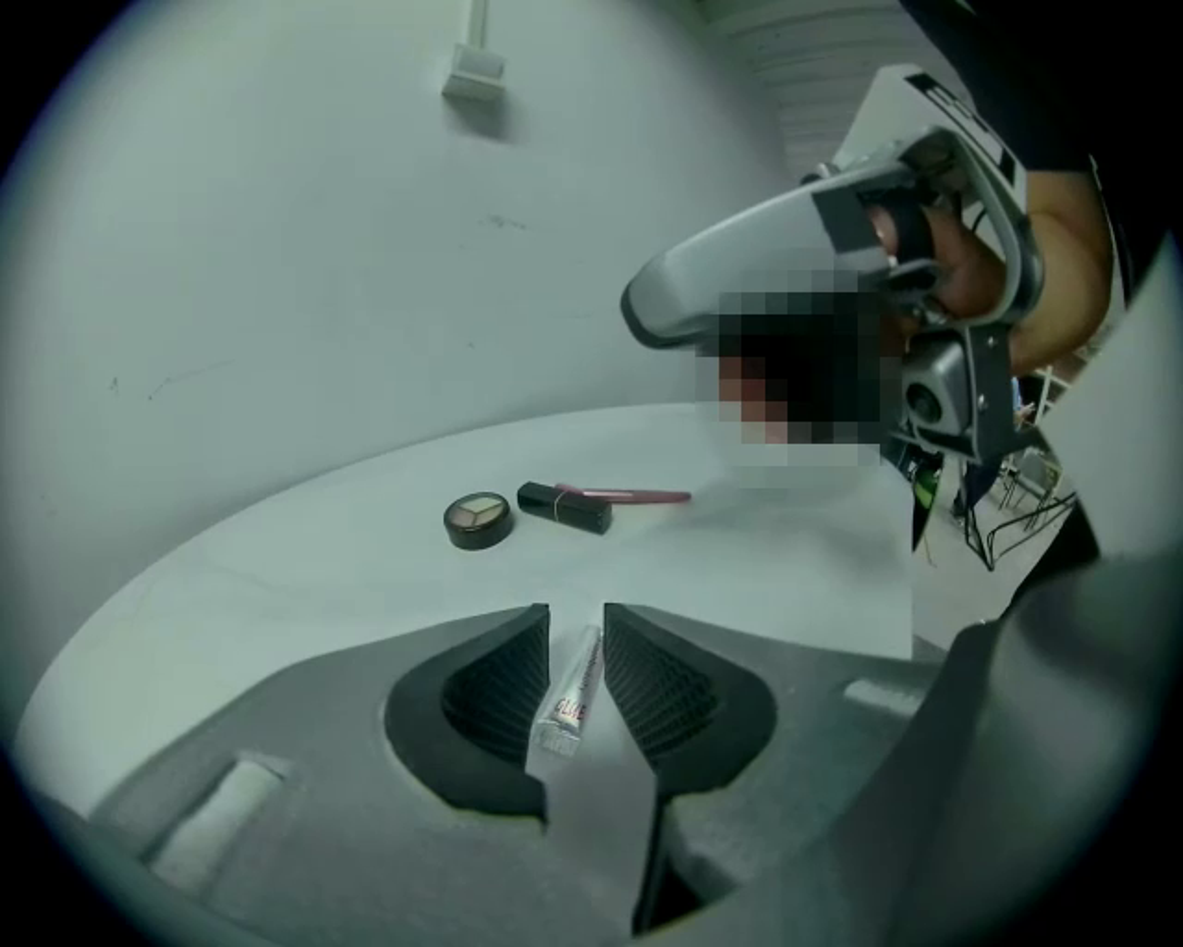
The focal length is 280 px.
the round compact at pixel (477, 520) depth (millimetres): 188
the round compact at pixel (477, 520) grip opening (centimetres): 4.5
